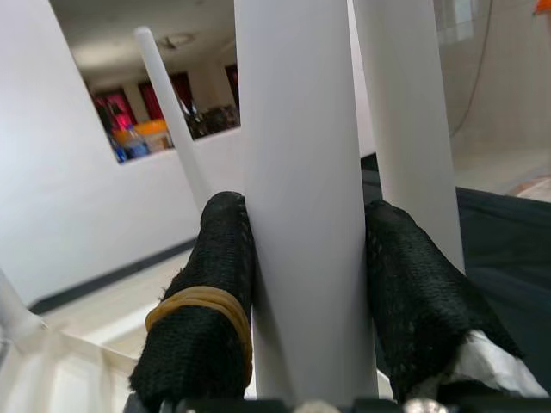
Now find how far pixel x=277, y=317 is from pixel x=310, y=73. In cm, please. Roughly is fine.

5cm

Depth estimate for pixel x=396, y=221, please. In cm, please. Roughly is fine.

8cm

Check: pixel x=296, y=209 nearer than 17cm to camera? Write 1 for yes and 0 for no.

1

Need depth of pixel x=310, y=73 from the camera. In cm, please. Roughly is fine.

7cm

